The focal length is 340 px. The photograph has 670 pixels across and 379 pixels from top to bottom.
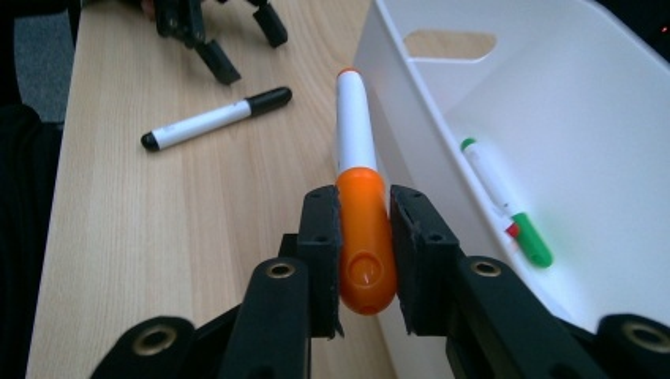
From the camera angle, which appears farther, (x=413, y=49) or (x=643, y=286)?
(x=413, y=49)

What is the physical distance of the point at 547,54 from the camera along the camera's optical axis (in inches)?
10.44

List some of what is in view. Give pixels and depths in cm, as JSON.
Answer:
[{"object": "orange pen", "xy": [359, 196], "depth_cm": 10.5}, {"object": "green pen", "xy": [506, 202], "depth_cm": 29.9}]

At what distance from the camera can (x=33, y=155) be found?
30.9 centimetres

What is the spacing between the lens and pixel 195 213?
0.248 m

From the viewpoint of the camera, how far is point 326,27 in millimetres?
414

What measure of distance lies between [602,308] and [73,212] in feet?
1.261

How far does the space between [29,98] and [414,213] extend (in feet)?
4.281

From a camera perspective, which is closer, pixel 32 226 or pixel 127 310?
pixel 127 310

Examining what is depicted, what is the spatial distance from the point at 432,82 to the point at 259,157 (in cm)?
15.7

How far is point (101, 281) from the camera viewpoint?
0.690ft

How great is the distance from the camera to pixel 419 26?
0.237m

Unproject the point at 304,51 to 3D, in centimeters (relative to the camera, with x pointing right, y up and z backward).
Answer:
(-3.4, 15.4, -38.0)

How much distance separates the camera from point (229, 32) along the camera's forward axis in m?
0.369

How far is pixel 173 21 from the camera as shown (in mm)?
277

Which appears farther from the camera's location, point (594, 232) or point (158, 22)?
point (158, 22)

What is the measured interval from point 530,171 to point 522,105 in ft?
0.190

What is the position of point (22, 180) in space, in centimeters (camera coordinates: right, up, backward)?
(-26.2, 0.7, -28.7)
